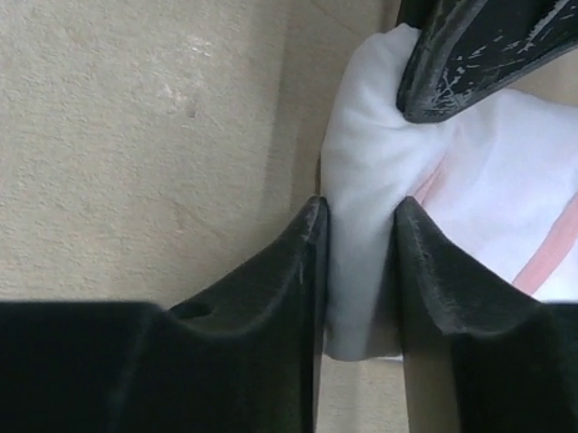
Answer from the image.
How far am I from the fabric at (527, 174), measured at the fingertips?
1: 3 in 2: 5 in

1

